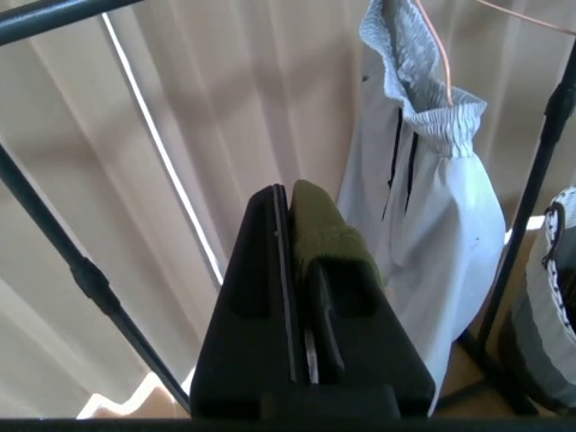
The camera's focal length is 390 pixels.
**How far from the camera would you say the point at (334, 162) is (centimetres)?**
The point at (334, 162) lies at roughly 84.3 cm from the camera.

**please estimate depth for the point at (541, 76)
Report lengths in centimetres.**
Along the camera's viewing axis, the point at (541, 76) is 91.5 cm out.

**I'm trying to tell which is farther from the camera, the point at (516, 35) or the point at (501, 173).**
From the camera's viewpoint, the farther of the point at (516, 35) and the point at (501, 173) is the point at (501, 173).

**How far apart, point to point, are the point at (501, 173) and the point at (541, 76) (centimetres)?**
Going straight from the point at (501, 173) to the point at (541, 76) covers 27.3 cm.

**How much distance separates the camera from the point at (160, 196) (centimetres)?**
The point at (160, 196) appears at a camera distance of 72.7 cm.

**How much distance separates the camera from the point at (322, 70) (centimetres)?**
In camera coordinates, the point at (322, 70) has a depth of 69.5 cm.

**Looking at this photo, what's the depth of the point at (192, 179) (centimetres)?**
The depth at the point at (192, 179) is 73.2 cm.

